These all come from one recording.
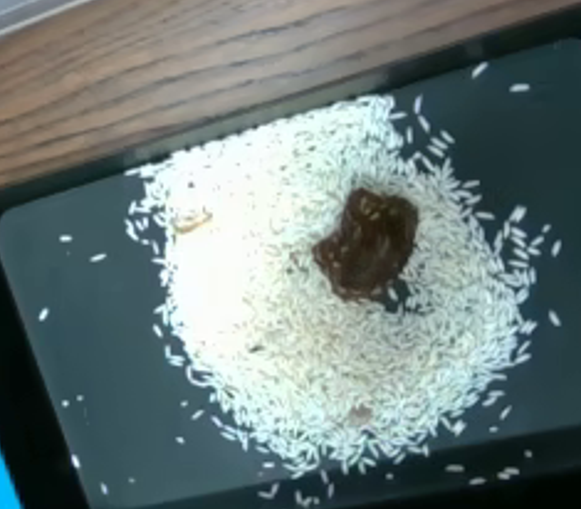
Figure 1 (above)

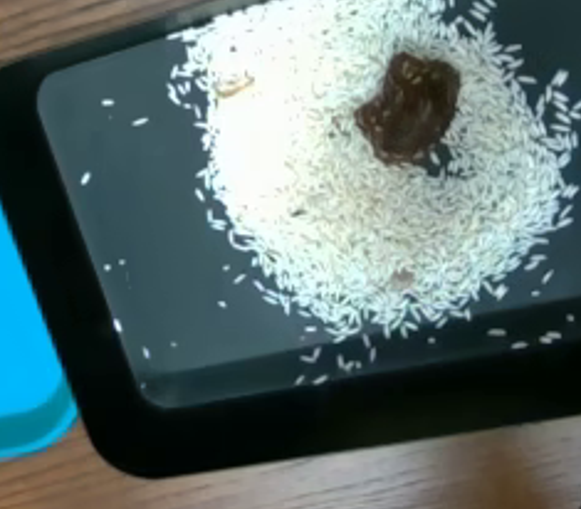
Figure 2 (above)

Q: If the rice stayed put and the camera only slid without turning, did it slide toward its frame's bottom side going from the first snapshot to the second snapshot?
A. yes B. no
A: A
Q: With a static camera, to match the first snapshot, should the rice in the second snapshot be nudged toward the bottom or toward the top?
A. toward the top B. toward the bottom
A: B
